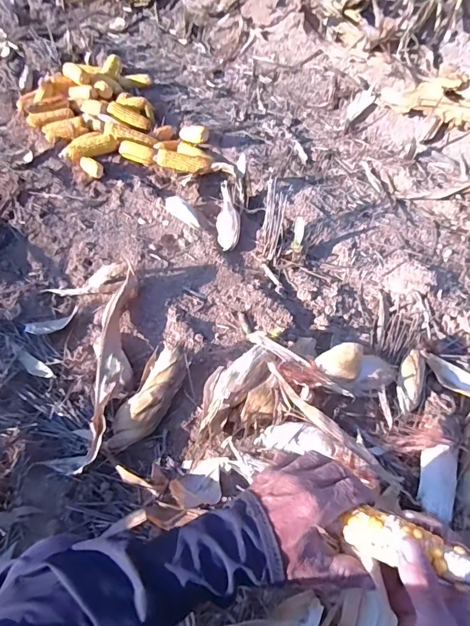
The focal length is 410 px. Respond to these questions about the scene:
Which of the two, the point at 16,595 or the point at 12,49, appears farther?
the point at 12,49

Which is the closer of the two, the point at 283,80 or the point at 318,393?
the point at 318,393

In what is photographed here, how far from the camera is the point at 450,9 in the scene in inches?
60.70

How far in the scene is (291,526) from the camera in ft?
1.13

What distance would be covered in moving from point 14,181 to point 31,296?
1.369ft

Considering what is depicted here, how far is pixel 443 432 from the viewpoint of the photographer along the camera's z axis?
77.5 centimetres

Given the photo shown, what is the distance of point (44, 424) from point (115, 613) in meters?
0.67

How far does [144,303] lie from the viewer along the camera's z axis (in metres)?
1.03

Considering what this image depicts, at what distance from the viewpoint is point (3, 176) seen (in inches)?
51.32

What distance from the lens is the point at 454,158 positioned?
1385 millimetres

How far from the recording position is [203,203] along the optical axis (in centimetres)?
126.8

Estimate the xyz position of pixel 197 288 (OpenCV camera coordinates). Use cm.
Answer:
(-9.7, -6.4, 106.9)

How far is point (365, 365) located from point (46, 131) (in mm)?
1308

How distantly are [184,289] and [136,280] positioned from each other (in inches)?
4.74

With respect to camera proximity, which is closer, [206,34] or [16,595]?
[16,595]

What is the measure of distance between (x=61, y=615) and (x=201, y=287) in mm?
827

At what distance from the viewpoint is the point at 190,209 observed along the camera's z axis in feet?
4.01

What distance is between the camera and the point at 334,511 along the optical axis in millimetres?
357

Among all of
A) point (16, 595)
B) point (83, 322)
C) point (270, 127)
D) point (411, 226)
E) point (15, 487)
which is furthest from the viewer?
point (270, 127)

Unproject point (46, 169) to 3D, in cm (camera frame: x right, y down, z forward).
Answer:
(-61.0, -46.8, 134.5)

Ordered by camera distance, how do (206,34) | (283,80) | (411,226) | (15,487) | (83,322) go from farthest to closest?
(206,34) > (283,80) > (411,226) > (83,322) > (15,487)

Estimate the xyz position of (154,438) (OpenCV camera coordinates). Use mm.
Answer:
(-165, 256, 846)

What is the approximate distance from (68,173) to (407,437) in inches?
48.80
